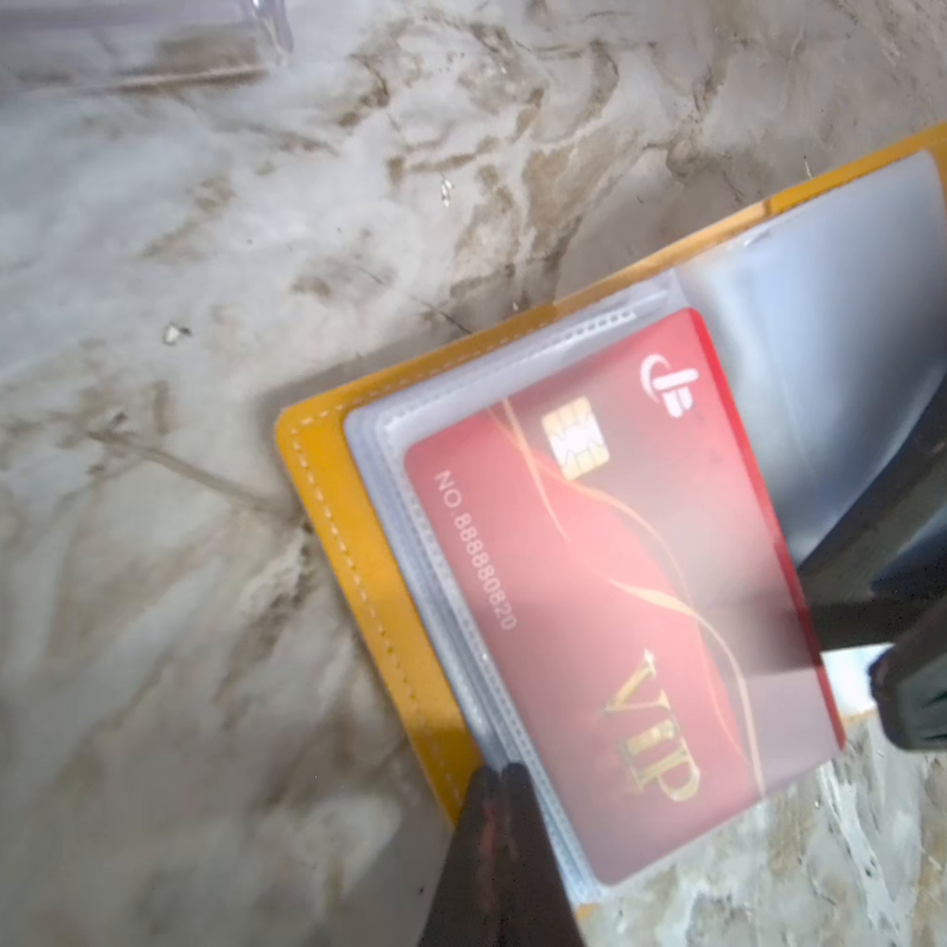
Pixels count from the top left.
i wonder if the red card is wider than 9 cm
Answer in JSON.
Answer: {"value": false}
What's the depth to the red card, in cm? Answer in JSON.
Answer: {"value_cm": 8.8}
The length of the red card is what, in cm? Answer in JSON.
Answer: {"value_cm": 8.1}
